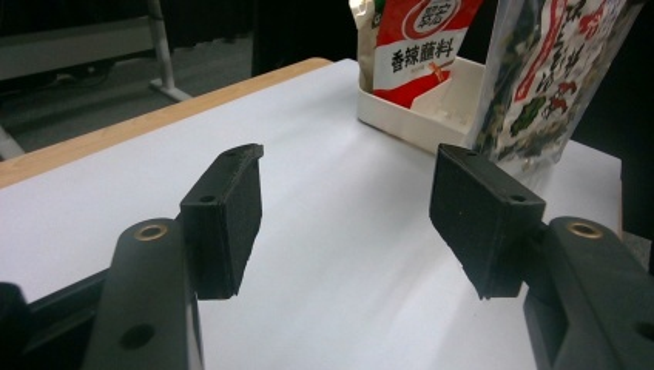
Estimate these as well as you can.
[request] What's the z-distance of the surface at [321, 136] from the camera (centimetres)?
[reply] roughly 45.4 centimetres
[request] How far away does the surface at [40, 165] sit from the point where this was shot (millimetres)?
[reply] roughly 364 millimetres
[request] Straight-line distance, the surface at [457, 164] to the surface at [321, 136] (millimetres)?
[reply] roughly 364 millimetres
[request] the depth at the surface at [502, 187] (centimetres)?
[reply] roughly 8.3 centimetres
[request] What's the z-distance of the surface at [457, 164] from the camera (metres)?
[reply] roughly 0.097 metres
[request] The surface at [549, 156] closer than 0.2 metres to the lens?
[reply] no
